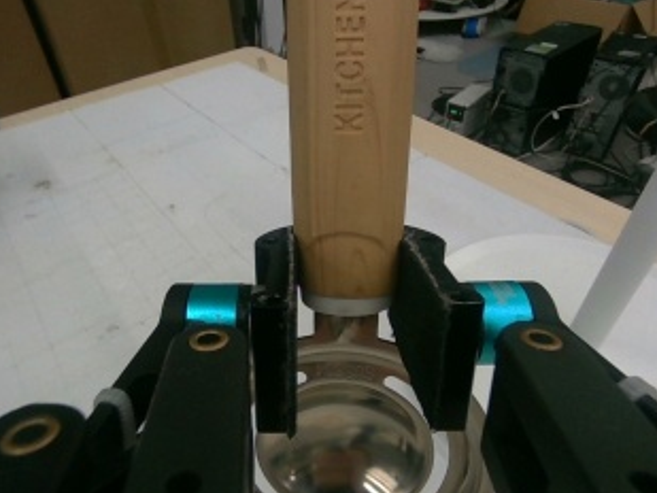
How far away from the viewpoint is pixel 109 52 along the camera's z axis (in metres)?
1.839

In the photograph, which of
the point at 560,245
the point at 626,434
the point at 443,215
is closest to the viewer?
the point at 626,434

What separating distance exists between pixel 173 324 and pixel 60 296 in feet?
1.062

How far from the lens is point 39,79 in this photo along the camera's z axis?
1.776 metres

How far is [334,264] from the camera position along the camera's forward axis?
10.1 centimetres

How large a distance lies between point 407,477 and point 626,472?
5.3 centimetres

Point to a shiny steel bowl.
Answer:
(358,449)

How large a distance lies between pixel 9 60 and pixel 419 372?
2.149 meters

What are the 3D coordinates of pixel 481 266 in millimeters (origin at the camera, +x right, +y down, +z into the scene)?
(108, 14, 335)

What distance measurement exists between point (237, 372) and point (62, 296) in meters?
0.346

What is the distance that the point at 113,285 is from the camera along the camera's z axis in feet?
1.153

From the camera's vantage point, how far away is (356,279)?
0.102m

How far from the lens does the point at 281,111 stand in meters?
0.591

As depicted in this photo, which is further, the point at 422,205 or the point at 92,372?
the point at 422,205

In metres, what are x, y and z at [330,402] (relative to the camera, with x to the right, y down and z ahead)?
(0.000, 0.034, 0.099)

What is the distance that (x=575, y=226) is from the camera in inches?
16.24

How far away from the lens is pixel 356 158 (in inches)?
3.69

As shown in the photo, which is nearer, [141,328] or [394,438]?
[394,438]
